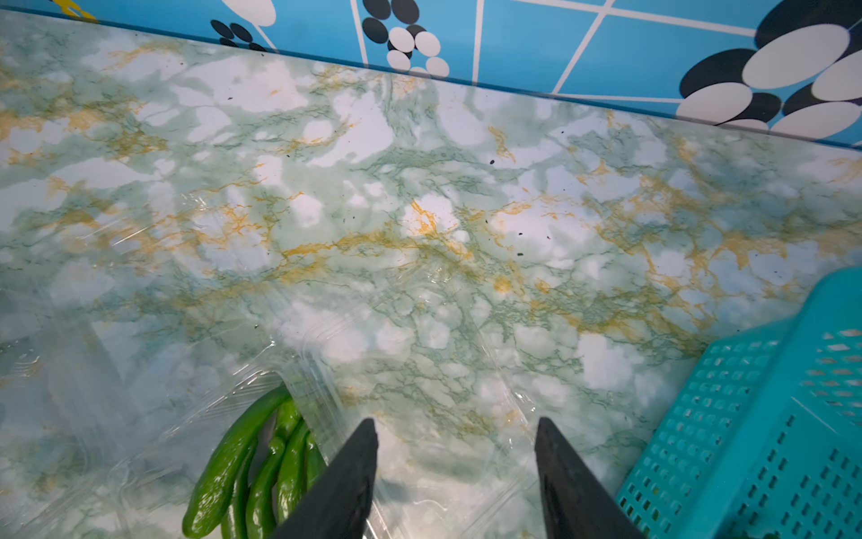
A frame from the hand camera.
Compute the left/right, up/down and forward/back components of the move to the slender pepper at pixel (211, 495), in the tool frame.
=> left 0.161 meters, down 0.135 meters and forward 0.054 meters
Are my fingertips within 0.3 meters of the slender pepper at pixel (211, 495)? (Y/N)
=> Y
